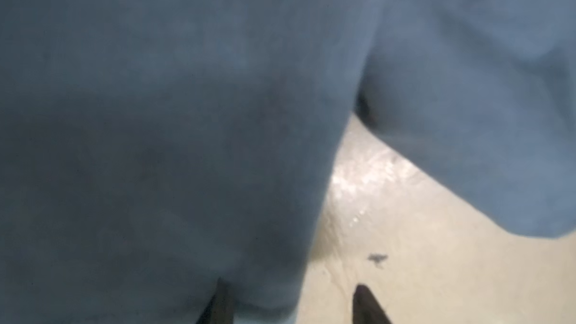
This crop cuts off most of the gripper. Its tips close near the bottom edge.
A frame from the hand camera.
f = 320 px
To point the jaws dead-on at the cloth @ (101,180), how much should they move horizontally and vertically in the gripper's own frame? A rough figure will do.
5 centimetres left, 3 centimetres up
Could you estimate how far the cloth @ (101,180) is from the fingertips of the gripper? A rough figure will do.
about 6 centimetres
